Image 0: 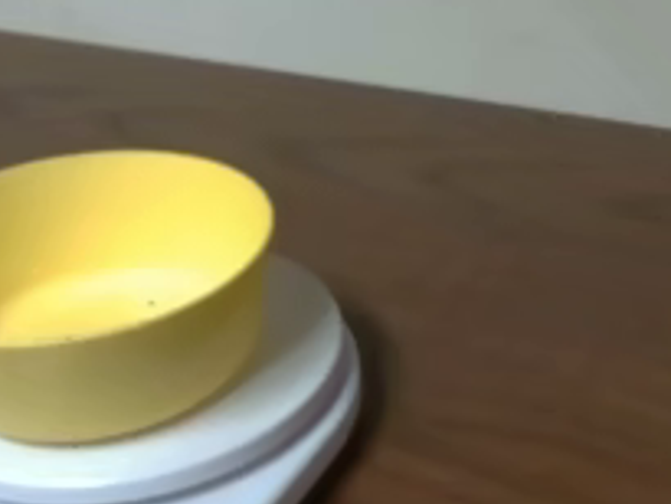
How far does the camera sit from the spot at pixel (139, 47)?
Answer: 750 mm.
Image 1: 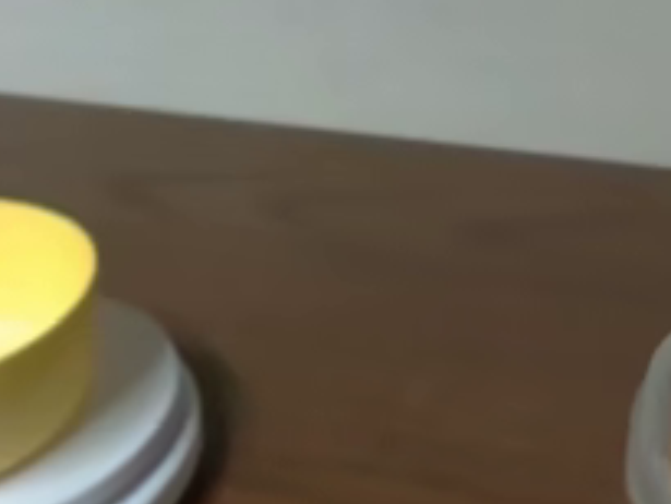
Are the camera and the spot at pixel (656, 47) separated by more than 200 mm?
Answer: Yes.
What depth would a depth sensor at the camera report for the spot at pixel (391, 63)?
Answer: 621 mm.
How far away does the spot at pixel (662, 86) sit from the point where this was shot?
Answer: 567 mm.
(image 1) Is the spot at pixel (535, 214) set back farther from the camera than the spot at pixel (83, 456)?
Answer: Yes.
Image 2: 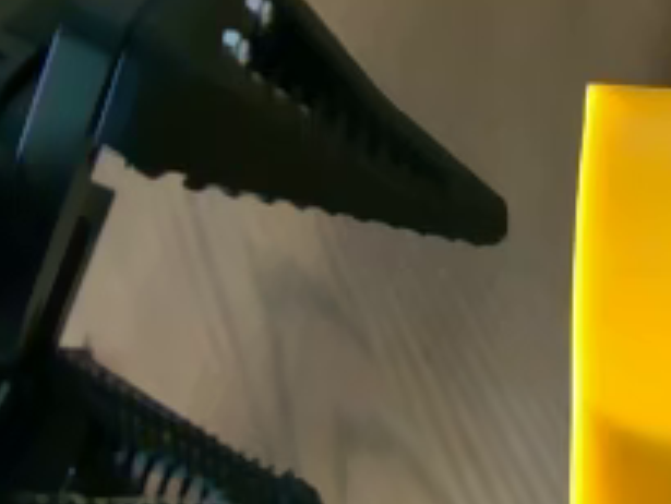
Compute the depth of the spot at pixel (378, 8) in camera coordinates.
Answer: 461 mm.
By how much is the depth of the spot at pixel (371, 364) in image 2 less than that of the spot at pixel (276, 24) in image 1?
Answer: 216 mm.
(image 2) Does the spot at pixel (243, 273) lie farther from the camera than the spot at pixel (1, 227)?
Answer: Yes.
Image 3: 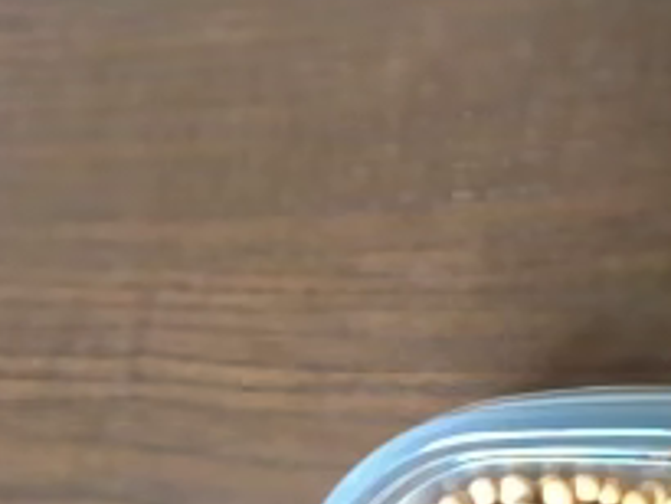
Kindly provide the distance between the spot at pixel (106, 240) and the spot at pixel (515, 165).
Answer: 118 mm.
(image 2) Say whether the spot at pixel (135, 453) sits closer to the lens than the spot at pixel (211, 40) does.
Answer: No.
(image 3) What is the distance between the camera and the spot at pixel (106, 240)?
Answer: 314 mm.
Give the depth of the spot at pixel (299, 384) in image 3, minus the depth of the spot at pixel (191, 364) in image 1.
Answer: -171 mm.
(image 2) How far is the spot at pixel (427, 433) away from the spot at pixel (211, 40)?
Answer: 236 mm.
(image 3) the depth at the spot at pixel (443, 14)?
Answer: 292 mm.
